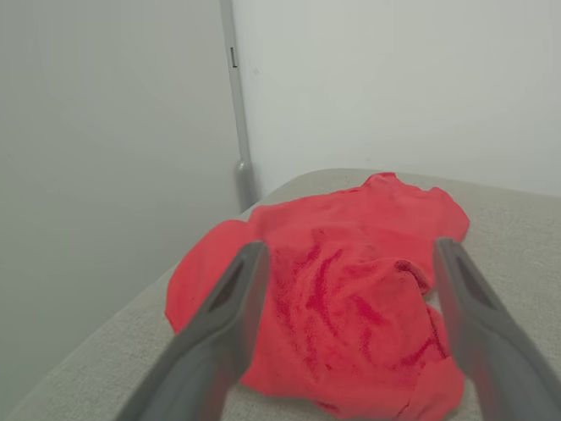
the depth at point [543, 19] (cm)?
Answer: Its depth is about 53.1 cm.
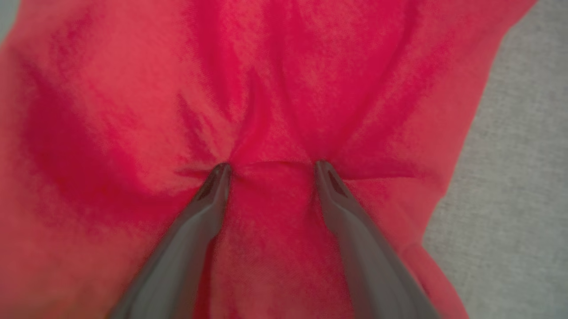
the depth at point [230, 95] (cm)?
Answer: Its depth is about 9.7 cm.
